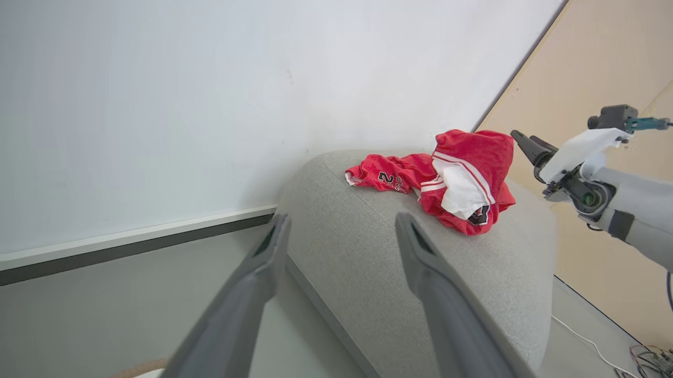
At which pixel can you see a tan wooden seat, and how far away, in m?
Not in the image
Compared with pixel (481, 95), is pixel (470, 33) closer to the camera?
Yes
From where this photo was taken, how far away is pixel (215, 155) in m? Roughly is fine.
0.53
